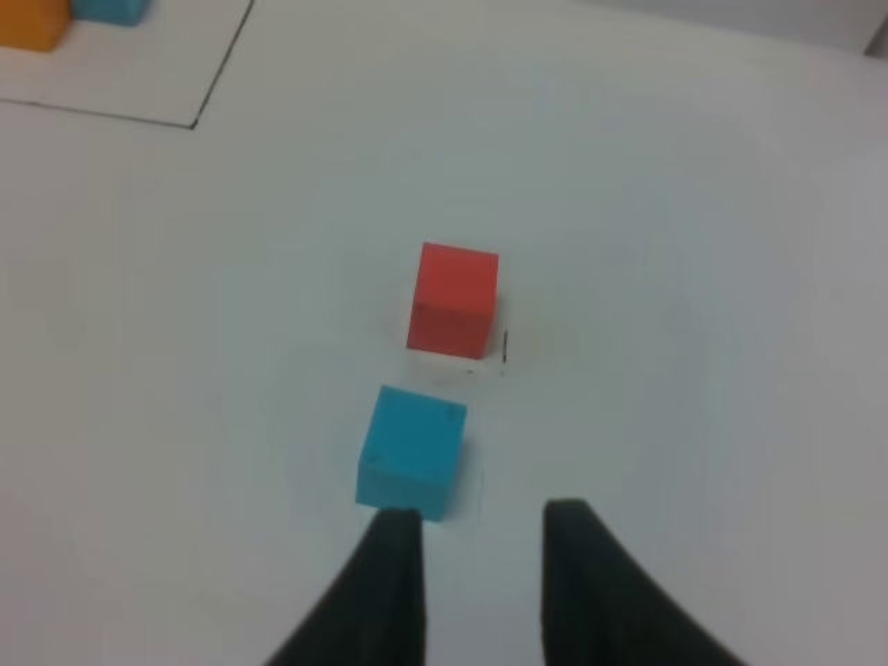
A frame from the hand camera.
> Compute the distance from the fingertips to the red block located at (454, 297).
~11.5 in
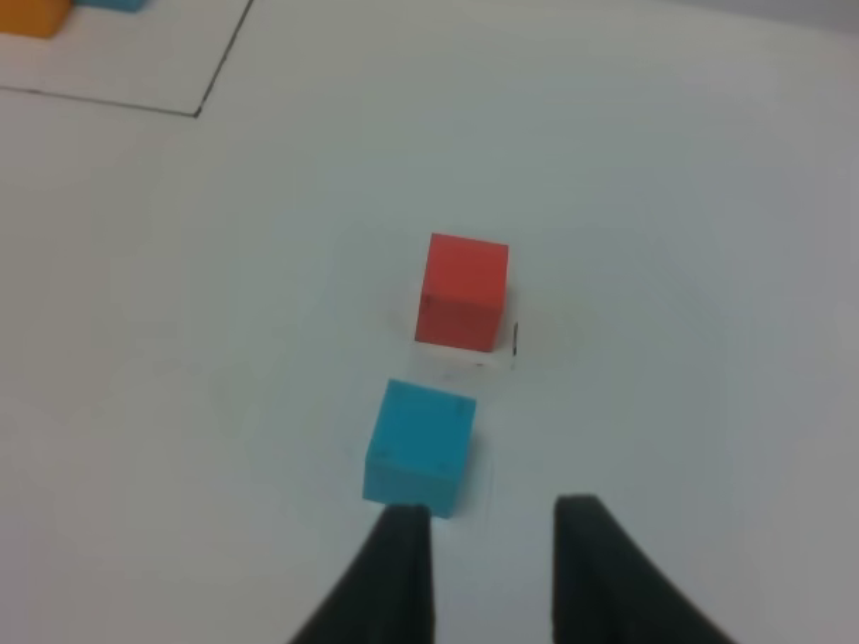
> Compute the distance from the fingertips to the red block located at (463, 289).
~11.4 in
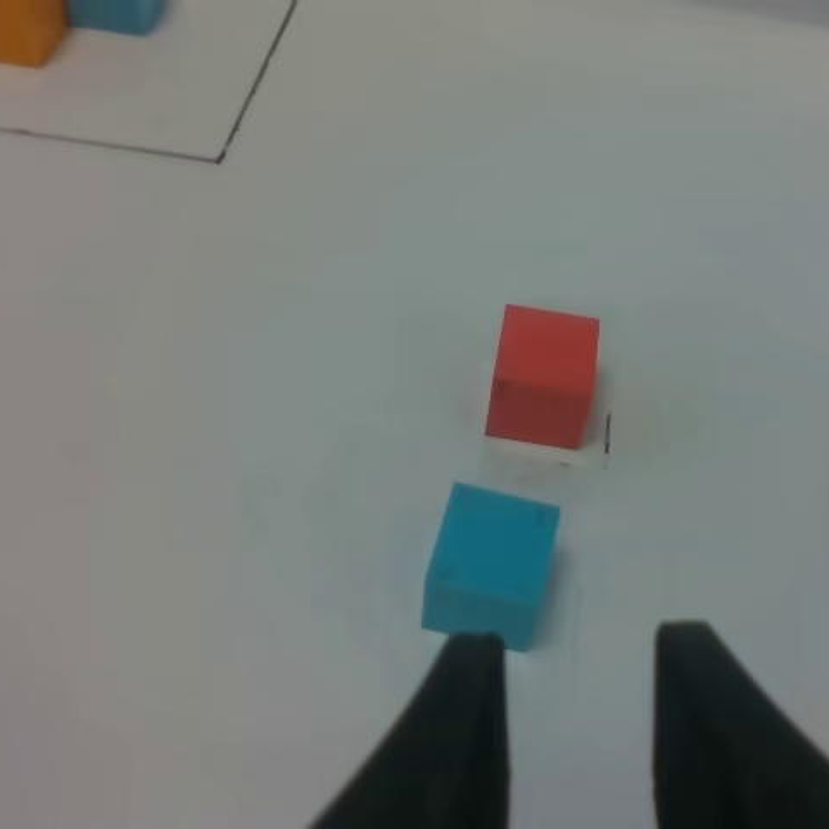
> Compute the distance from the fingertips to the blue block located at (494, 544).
~9.6 in
